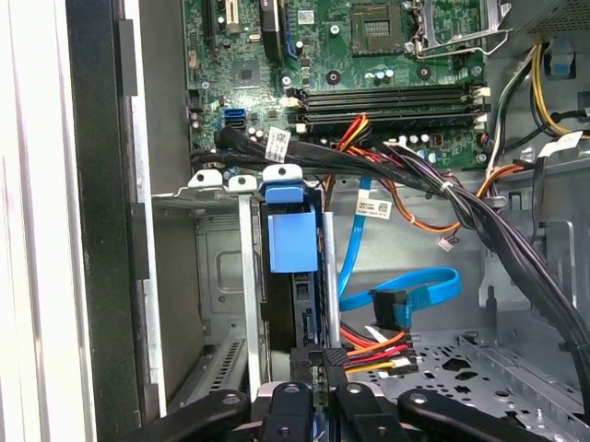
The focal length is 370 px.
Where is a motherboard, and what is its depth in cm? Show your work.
Pixel: (298, 66)
Endpoints: (187, 84), (483, 84)
Apparent size = 483 - 187 = 296 px
Actual size ≈ 23.8 cm
Distance from the camera = focal length * actual size / apparent size = 370 * 23.8 / 296 = 29.8 cm
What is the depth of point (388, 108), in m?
0.294
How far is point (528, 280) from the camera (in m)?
0.193
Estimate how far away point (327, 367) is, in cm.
13.8
